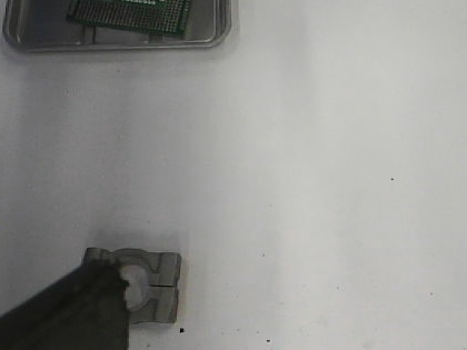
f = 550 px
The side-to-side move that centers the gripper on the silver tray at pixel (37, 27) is 18 centimetres left.
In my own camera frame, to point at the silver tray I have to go up.
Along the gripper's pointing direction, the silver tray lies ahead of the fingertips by 30 centimetres.
